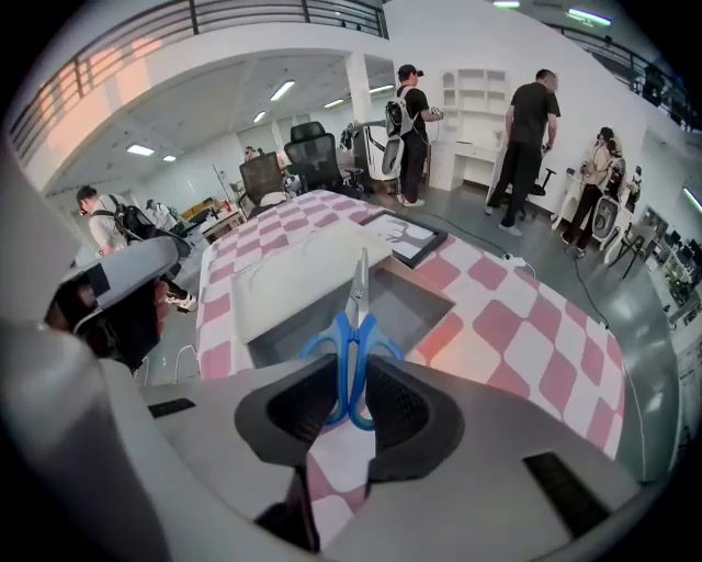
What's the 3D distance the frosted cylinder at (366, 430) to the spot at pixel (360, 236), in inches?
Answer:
Not found.
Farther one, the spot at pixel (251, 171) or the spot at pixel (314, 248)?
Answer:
The spot at pixel (251, 171).
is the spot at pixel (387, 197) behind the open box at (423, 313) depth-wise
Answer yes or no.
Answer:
Yes.
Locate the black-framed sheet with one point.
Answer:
(403, 236)
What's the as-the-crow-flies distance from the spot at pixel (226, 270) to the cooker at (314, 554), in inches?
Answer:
Not in view.
